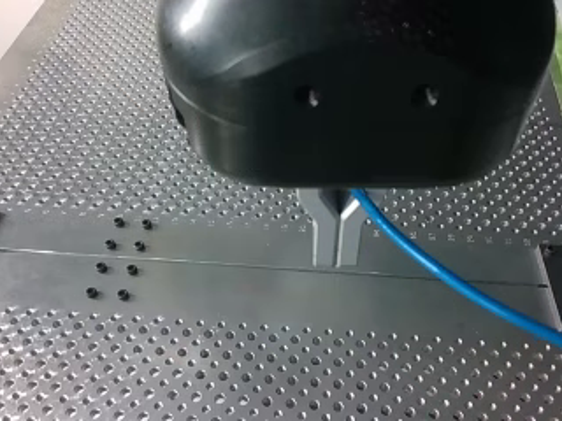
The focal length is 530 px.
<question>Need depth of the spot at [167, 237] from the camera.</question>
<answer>~56.8 cm</answer>
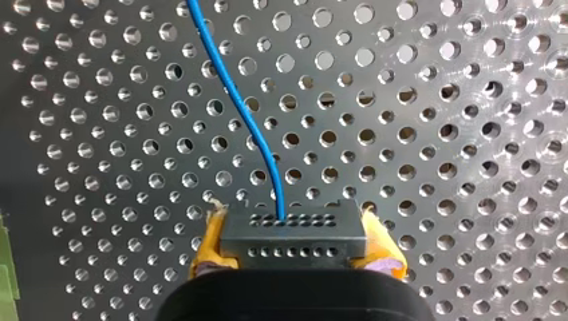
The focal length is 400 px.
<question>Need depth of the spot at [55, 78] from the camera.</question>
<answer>~22.6 cm</answer>
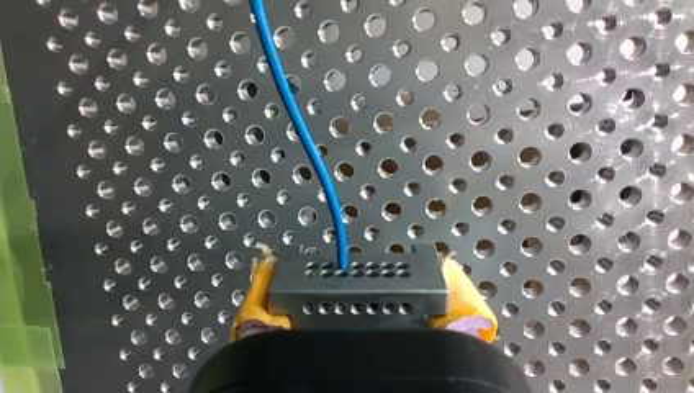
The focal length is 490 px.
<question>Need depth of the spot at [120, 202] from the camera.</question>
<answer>~24.6 cm</answer>
